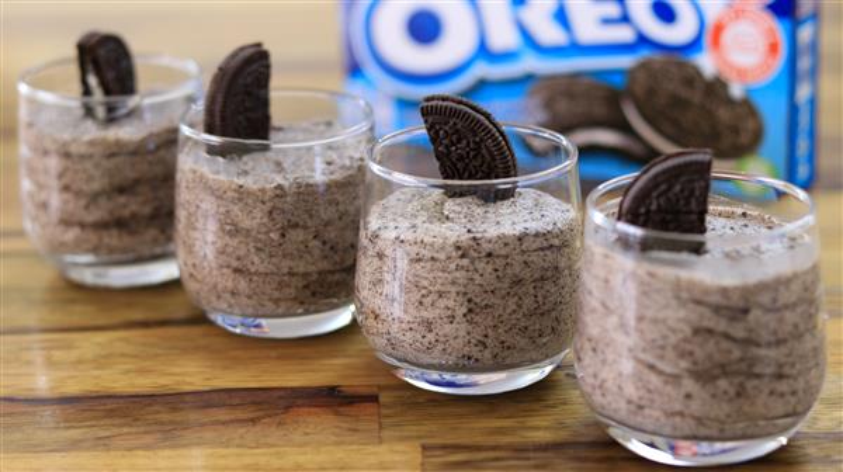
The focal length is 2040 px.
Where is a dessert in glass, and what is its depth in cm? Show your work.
Location: (700, 311)
Opposite edges: (691, 151), (708, 462)
Size in pixels = √((708 - 691)² + (462 - 151)²) = 311 px
Physical size ≈ 9.4 cm
Distance = focal length · physical size / size in pixels = 2040 · 9.4 / 311 = 61.7 cm
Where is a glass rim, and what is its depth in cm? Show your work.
Location: (704, 238)
Opposite edges: (586, 212), (814, 210)
Size in pixels = √((814 - 586)² + (212 - 210)²) = 228 px
Physical size ≈ 7.0 cm
Distance = focal length · physical size / size in pixels = 2040 · 7.0 / 228 = 62.6 cm
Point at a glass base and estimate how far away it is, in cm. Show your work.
Location: (694, 447)
Opposite edges: (609, 434), (784, 444)
Size in pixels = √((784 - 609)² + (444 - 434)²) = 175 px
Physical size ≈ 5.4 cm
Distance = focal length · physical size / size in pixels = 2040 · 5.4 / 175 = 62.9 cm
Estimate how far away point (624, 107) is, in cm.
86.9
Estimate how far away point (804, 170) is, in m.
0.870
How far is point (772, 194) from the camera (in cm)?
66.2
